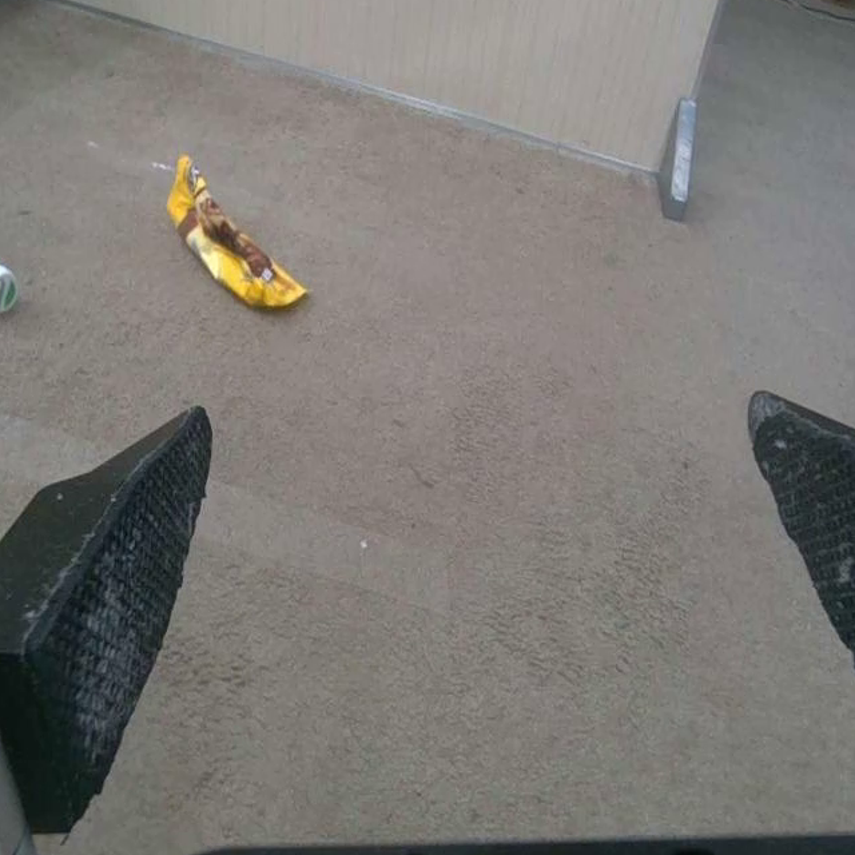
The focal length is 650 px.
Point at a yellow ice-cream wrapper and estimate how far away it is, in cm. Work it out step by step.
Pixel: (225, 249)
Endpoints: (173, 186), (279, 306)
Size in the image = sqrt((279 - 173)^2 + (306 - 186)^2) = 160 px
Physical size ≈ 19.1 cm
Depth = focal length * physical size / size in the image = 650 * 19.1 / 160 = 77.6 cm
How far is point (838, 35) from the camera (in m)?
2.42
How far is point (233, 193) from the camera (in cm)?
86.8
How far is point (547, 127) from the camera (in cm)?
117.7
